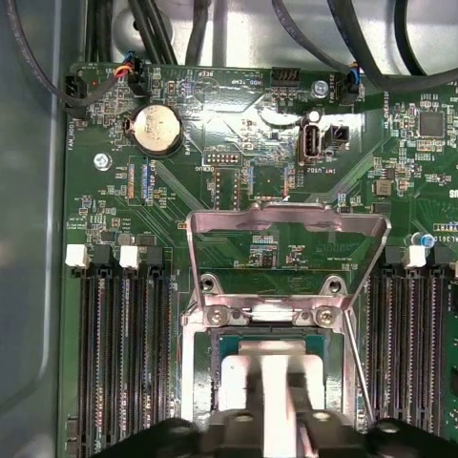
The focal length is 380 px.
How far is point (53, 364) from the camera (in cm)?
15.8
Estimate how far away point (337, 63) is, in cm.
13.6
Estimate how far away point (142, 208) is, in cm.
16.4
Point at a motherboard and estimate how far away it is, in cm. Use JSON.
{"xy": [432, 202], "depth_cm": 17.1}
